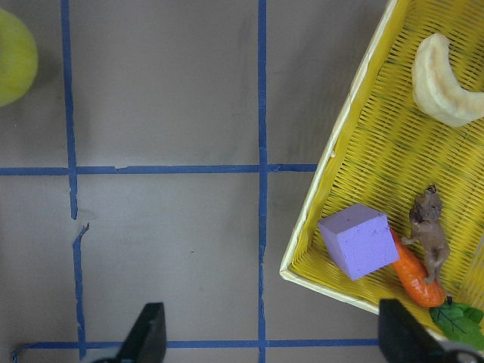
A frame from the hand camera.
| the wicker basket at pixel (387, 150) distance (gripper tips) (m) | 0.34 |
